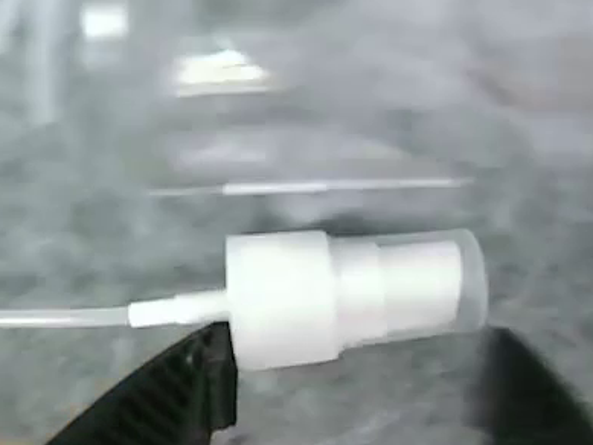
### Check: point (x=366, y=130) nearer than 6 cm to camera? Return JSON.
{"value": false}

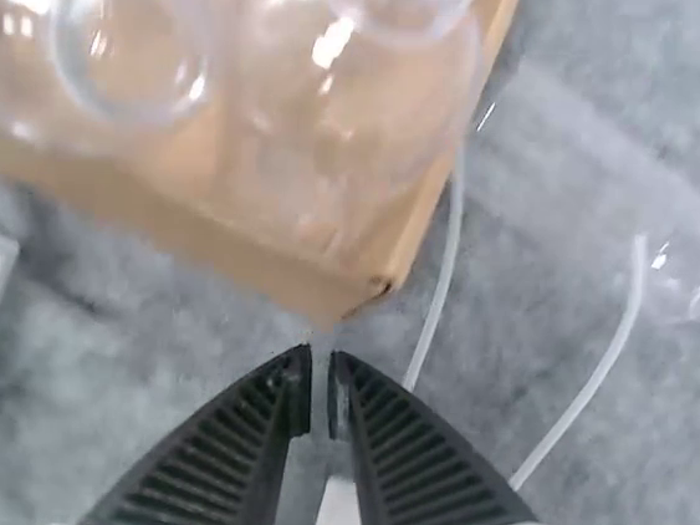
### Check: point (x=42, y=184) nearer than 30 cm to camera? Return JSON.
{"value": true}

